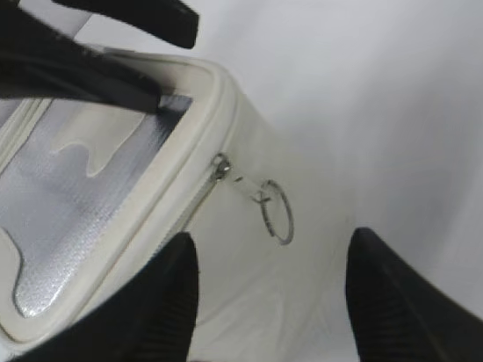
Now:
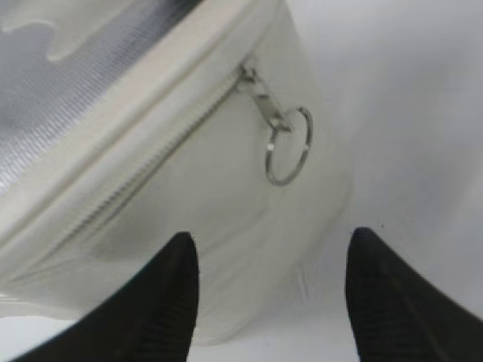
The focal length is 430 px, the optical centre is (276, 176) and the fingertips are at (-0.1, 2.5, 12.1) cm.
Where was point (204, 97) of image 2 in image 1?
[189, 191]
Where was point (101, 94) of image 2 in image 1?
[123, 199]
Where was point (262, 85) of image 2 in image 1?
[236, 171]
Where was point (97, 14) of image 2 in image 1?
[117, 136]
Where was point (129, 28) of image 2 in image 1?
[139, 147]
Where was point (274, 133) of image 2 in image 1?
[261, 204]
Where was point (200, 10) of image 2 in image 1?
[178, 129]
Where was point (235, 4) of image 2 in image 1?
[199, 122]
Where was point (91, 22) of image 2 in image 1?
[114, 143]
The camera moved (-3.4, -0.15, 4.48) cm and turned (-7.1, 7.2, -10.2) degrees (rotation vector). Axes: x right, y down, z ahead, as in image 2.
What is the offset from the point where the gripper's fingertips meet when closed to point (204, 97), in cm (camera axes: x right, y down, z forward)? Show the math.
In image 1: (189, 191)
Lens distortion: small
Corrected for the turn = (189, 191) rotated by (7.1, -7.2, 10.2) degrees = (134, 116)
Shift in x = 134 - 204 = -70 px
Pixels from centre = 134 - 276 = -142 px
Depth = (focal length * move right - pixels from centre * move ahead) / shift = (430 * (-3.4) - (-142) * 4.48) / (-70) = (-1462 - (-636.16)) / (-70) = -825.84 / (-70) = 11.8 cm
Right of the camera = (x - centre x) * depth / focal length = (204 - 276) * 11.8 / 430 = -2.0 cm
Down from the camera = (y - centre y) * depth / focal length = (97 - 176) * 11.8 / 430 = -2.2 cm
Offset = (right, down, depth) - fingertips = (-2.0, -2.2, 11.8) - (-0.1, 2.5, 12.1) = (-1.9, -4.7, -0.3) cm
Between the fingers? no
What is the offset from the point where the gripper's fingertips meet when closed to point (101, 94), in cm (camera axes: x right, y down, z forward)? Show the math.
In image 1: (123, 199)
Lens distortion: small
Corrected for the turn = (123, 199) rotated by (7.1, -7.2, 10.2) degrees = (61, 111)
Shift in x = 61 - 101 = -40 px
Pixels from centre = 61 - 276 = -215 px
Depth = (focal length * move right - pixels from centre * move ahead) / shift = (430 * (-3.4) - (-215) * 4.48) / (-40) = (-1462 - (-963.2)) / (-40) = -498.8 / (-40) = 12.5 cm
Right of the camera = (x - centre x) * depth / focal length = (101 - 276) * 12.5 / 430 = -5.1 cm
Down from the camera = (y - centre y) * depth / focal length = (94 - 176) * 12.5 / 430 = -2.4 cm
Offset = (right, down, depth) - fingertips = (-5.1, -2.4, 12.5) - (-0.1, 2.5, 12.1) = (-5.0, -4.9, 0.4) cm
Between the fingers? no
